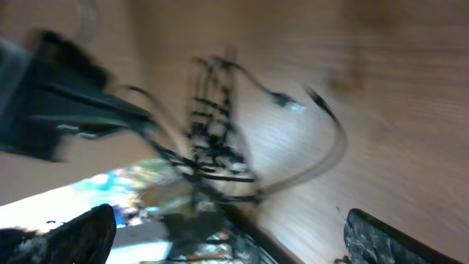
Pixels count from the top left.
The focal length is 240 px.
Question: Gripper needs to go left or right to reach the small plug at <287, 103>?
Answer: Right

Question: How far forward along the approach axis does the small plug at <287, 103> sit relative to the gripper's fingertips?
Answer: Around 22.4 cm

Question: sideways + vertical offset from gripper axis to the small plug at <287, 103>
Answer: Right by 7.0 cm; down by 2.3 cm

